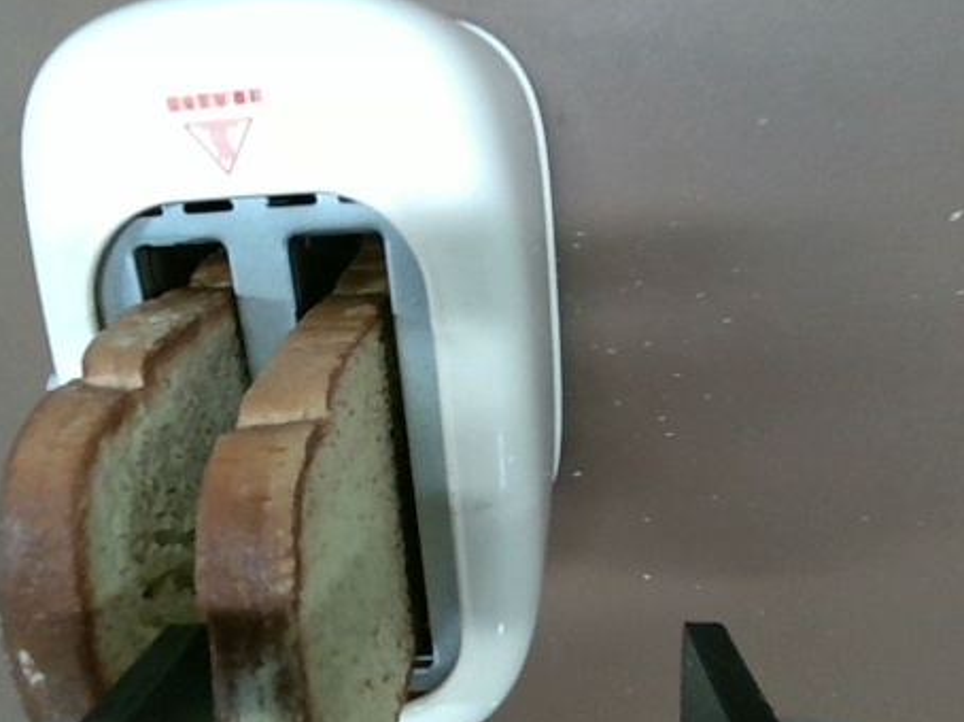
In the camera on the hand, the bread slice seen at [94, 572] is how much up or down from the gripper center line?
1.8 cm up
The bread slice seen at [94, 572], relative to the gripper: left side or right side?
A: left
B: right
A: left
Need depth of the bread slice seen at [94, 572] from the camera.
A: 15.5 cm
B: 3.0 cm
C: 5.2 cm
D: 9.0 cm
A: 15.5 cm
